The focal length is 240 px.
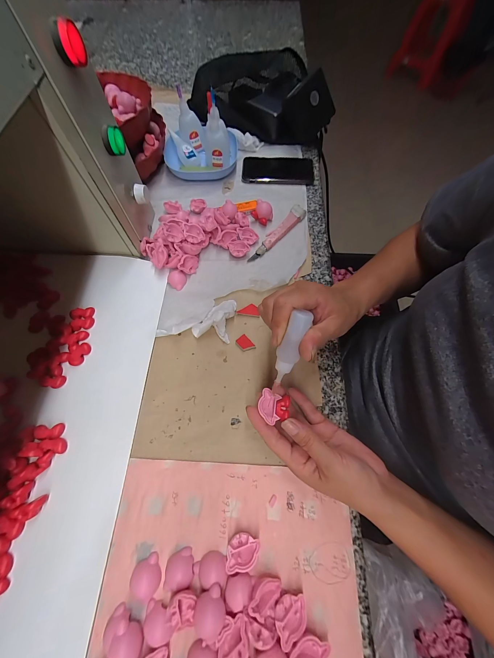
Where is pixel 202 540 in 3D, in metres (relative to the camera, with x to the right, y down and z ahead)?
(-0.047, 0.223, 0.254)

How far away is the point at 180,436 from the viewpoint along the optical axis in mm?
292

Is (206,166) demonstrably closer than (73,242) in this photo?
No

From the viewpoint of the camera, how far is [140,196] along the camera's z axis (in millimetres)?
344

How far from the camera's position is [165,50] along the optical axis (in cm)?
71.8

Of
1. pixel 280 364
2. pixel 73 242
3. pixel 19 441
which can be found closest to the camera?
pixel 280 364

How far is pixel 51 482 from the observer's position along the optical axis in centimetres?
25.9

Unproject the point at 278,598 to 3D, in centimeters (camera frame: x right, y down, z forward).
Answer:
(3.0, 25.6, 22.8)

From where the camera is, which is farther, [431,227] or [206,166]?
[206,166]

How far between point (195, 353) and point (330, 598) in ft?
0.954

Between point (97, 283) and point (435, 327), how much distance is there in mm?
435

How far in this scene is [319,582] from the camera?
0.238m

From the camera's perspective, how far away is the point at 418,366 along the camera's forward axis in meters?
0.253

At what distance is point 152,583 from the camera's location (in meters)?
0.235

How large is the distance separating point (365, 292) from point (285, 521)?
26.8cm

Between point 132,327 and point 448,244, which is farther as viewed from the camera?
point 132,327

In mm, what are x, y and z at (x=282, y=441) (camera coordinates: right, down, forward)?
(38, 120, 257)

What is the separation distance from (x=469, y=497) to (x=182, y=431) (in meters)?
0.278

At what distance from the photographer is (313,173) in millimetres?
472

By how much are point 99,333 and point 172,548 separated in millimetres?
266

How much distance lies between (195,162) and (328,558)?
62.9 cm

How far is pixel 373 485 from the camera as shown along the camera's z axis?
0.744ft

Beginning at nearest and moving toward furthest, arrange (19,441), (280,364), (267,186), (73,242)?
(280,364), (19,441), (73,242), (267,186)
